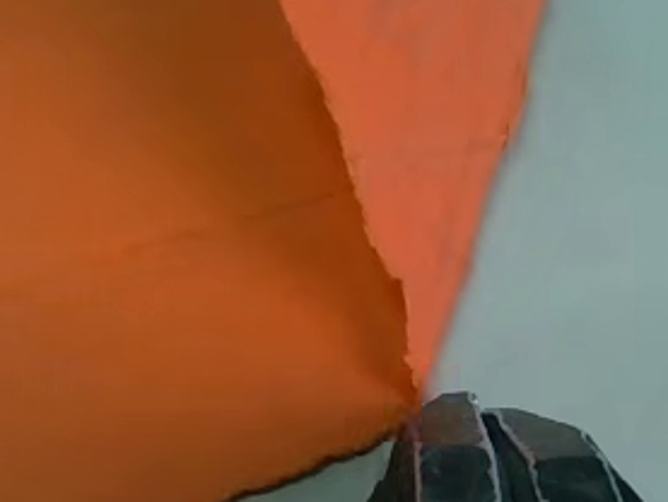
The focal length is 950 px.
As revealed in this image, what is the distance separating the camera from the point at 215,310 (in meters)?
0.112

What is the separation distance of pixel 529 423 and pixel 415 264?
3.0 cm

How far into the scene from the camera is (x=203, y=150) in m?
0.123

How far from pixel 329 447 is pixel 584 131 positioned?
0.203ft

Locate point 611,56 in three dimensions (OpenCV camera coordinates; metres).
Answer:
(0.043, -0.030, 0.145)

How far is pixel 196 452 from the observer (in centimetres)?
10.4

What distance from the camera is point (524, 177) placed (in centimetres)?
13.0

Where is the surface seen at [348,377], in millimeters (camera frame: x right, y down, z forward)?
(2, 15, 110)

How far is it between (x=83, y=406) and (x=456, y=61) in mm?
66

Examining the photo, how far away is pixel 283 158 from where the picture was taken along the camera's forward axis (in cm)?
12.4

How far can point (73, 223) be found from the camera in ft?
0.379

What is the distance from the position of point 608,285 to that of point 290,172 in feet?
0.145

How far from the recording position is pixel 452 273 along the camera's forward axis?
0.118m

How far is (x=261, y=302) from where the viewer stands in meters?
0.113

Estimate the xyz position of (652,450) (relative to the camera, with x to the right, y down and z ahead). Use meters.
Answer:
(0.039, 0.025, 0.112)

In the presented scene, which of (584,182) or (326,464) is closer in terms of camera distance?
(326,464)

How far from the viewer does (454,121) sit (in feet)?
0.412

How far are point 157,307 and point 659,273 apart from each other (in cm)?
6.6

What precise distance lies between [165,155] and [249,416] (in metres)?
0.036
